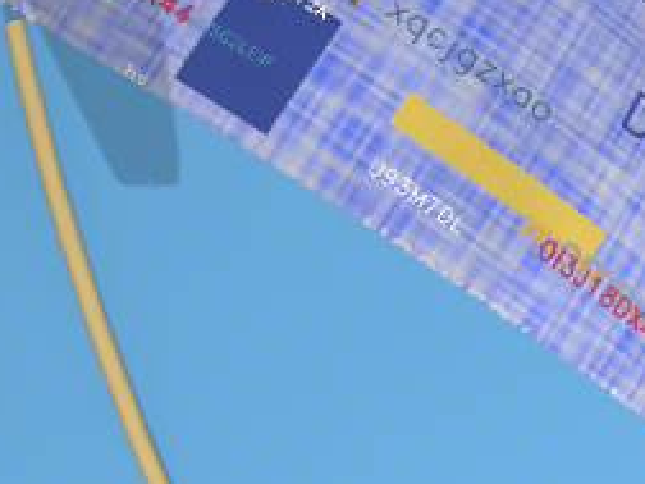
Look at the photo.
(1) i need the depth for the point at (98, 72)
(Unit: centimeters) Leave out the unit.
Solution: 18.8
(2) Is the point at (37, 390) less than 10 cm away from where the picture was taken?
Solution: no
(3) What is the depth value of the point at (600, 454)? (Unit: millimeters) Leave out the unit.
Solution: 193
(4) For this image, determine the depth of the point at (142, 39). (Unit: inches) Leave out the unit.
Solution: 7.4
